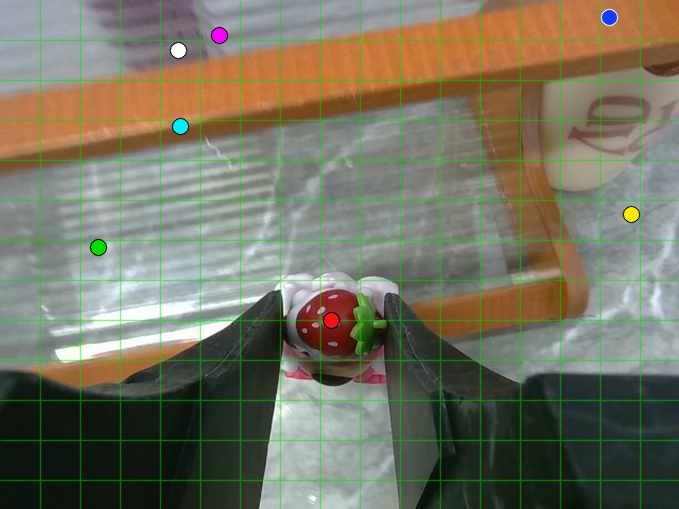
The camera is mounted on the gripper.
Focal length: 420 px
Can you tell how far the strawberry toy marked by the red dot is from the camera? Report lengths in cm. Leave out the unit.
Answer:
12.4
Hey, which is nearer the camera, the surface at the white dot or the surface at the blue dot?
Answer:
surface at the blue dot
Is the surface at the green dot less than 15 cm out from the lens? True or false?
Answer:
false
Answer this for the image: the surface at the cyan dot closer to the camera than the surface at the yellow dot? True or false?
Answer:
true
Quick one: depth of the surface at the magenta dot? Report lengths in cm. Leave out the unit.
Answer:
29.2
